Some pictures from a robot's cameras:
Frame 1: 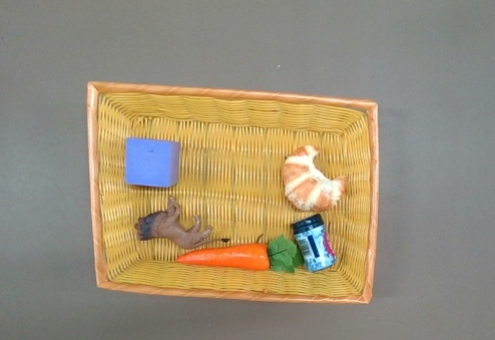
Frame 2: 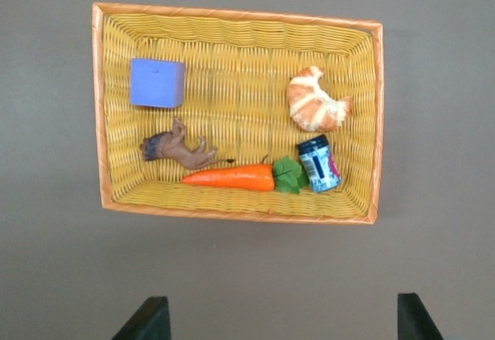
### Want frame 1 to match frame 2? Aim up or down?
down

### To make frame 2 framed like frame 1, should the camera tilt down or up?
up

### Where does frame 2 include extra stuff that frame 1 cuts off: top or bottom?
bottom

